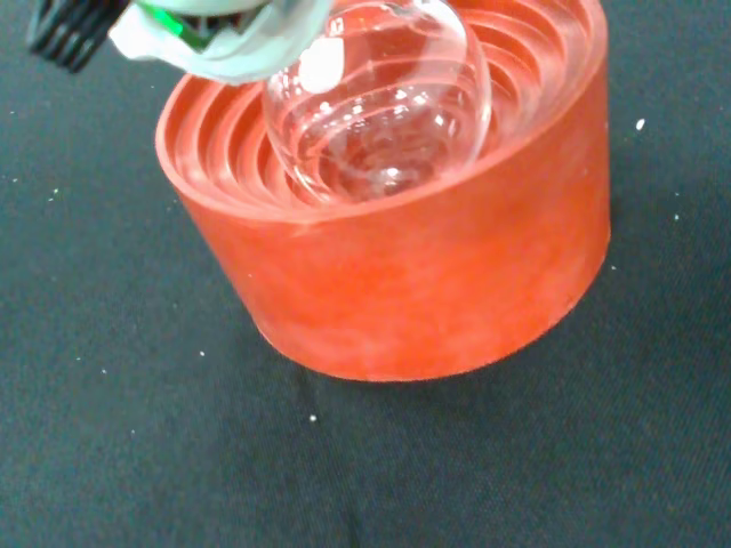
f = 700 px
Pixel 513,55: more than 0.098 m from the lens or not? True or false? True
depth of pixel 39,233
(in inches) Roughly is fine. 9 in
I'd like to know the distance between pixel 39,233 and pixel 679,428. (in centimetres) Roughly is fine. 19 cm
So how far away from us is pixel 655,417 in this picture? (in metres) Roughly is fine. 0.13 m
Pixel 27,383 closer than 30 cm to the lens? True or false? True
